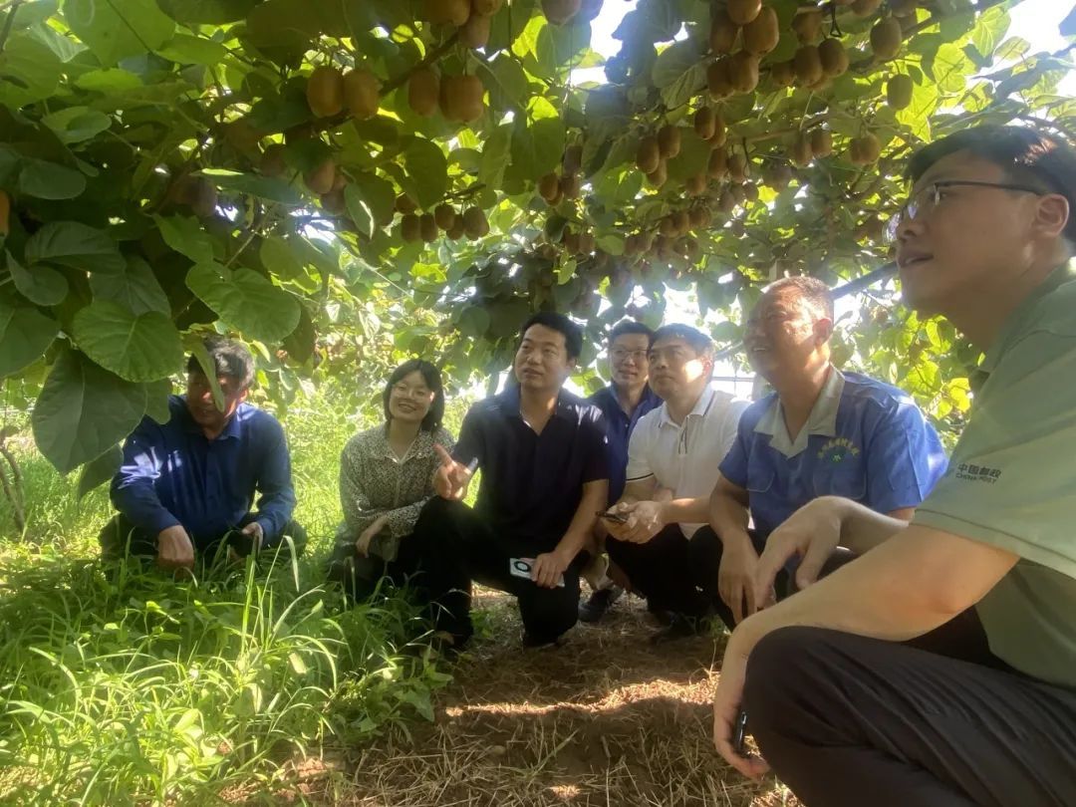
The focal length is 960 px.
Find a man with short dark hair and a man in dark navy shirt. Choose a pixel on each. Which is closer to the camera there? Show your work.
Man with short dark hair: pixel (809, 441), depth ≈ 251.7 cm
Man in dark navy shirt: pixel (525, 486), depth ≈ 306.4 cm
Comparison: 251.7 < 306.4
Answer: man with short dark hair
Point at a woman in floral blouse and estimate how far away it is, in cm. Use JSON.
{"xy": [396, 498], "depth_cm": 316.0}
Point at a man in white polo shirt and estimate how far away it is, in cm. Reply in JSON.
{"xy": [673, 482], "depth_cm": 309.5}
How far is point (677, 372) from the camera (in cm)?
305.5
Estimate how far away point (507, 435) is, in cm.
309.5
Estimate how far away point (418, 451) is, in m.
3.169
